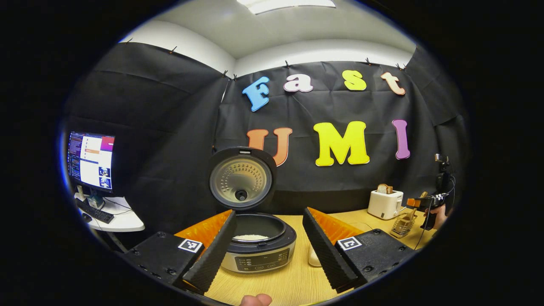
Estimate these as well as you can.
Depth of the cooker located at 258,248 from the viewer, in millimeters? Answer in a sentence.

From the viewpoint of this photo, the cooker located at 258,248 is 203 millimeters away.

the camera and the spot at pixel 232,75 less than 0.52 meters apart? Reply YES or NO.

NO.

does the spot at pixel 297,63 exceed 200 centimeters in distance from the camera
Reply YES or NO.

NO.

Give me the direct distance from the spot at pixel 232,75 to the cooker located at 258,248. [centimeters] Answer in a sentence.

A string stretched from the spot at pixel 232,75 to the cooker located at 258,248 would measure 156.0 centimeters.

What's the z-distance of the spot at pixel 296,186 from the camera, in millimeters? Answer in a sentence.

The distance from the camera to the spot at pixel 296,186 is 785 millimeters.

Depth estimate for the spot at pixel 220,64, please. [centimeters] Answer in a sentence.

In this image, the depth of the spot at pixel 220,64 is roughly 141.8 centimeters.

